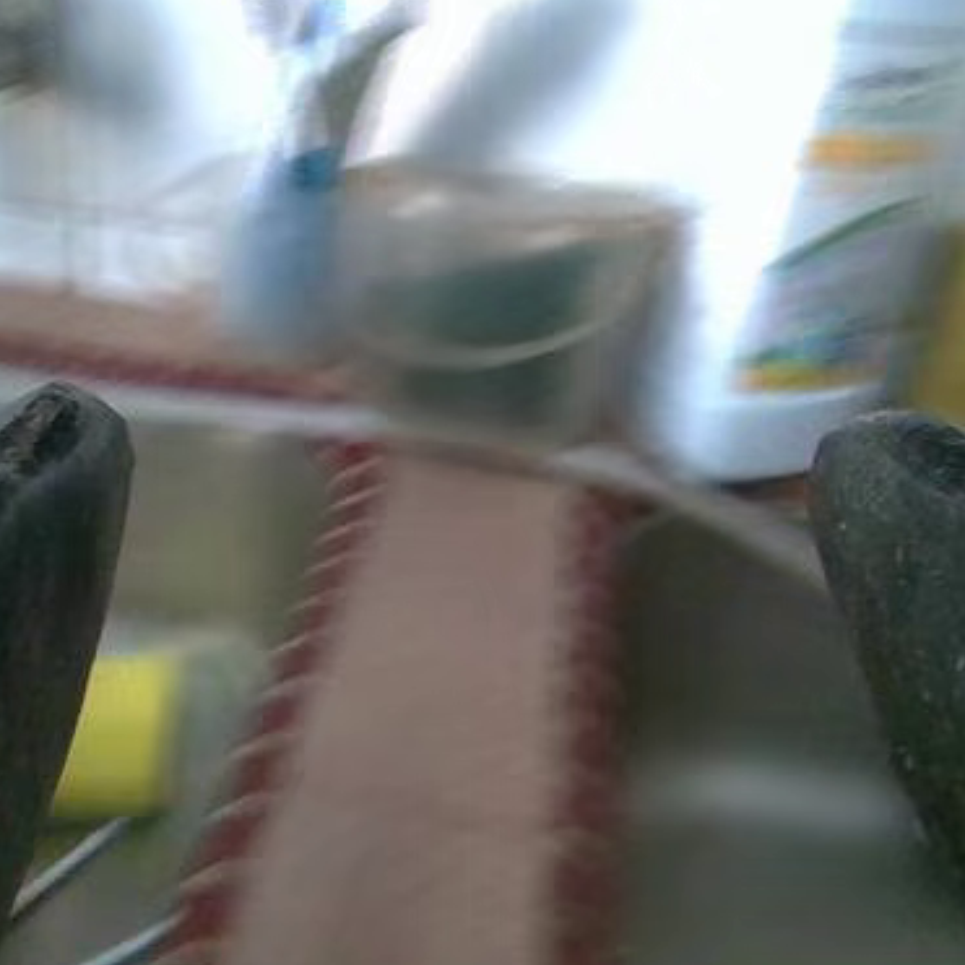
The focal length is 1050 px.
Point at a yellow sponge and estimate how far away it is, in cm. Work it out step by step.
Location: (123, 732)
Opposite edges: (108, 818), (126, 657)
Apparent size = sqrt((126 - 108)^2 + (818 - 657)^2) = 162 px
Real size ≈ 7.0 cm
Distance from the camera = focal length * real size / apparent size = 1050 * 7.0 / 162 = 45.4 cm
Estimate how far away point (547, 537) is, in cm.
34.9
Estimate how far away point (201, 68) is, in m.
0.456
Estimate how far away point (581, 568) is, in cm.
33.7
